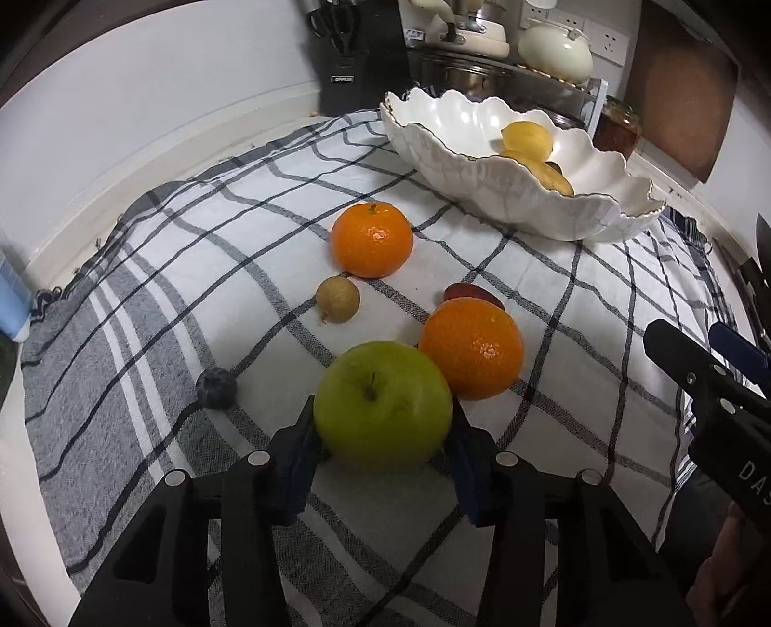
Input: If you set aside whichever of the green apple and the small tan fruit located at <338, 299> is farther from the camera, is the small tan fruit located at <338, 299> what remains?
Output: No.
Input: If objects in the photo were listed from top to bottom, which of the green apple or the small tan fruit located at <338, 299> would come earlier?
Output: The small tan fruit.
